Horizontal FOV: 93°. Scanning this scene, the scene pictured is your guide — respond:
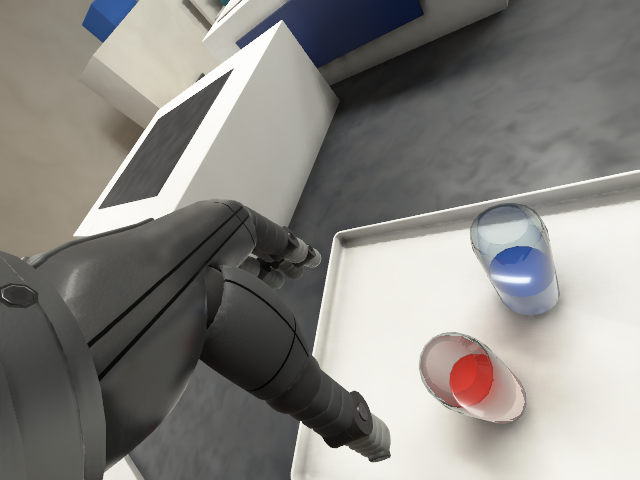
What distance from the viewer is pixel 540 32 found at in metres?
0.396

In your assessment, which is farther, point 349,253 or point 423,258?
point 349,253

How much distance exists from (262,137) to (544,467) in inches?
19.30

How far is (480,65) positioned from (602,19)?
0.420 ft

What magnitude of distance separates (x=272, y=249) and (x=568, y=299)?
0.248 meters

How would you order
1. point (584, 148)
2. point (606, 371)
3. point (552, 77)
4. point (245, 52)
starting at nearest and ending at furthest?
1. point (606, 371)
2. point (584, 148)
3. point (552, 77)
4. point (245, 52)

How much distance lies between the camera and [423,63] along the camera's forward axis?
518 mm

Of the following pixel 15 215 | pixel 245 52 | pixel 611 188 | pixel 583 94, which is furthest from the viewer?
pixel 15 215

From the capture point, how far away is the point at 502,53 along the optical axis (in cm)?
41.9

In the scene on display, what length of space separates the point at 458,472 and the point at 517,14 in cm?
57.5

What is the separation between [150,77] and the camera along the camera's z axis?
230.5 centimetres

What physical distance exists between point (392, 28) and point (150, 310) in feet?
2.069

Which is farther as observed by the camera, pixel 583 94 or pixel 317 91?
pixel 317 91

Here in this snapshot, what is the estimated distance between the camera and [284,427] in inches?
13.66

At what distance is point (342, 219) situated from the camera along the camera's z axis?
0.454 metres

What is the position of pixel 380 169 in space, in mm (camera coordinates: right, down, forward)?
(91, -107, 456)

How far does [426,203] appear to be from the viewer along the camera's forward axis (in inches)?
14.81

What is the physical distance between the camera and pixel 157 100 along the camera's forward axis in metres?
2.344

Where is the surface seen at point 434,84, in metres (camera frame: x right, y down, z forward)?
(0.180, -0.244, 0.475)

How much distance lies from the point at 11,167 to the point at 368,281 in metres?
3.327

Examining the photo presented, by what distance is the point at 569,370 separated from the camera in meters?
0.222

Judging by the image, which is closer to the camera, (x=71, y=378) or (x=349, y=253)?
(x=71, y=378)

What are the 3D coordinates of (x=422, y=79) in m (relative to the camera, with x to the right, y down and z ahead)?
(0.169, -0.265, 0.499)
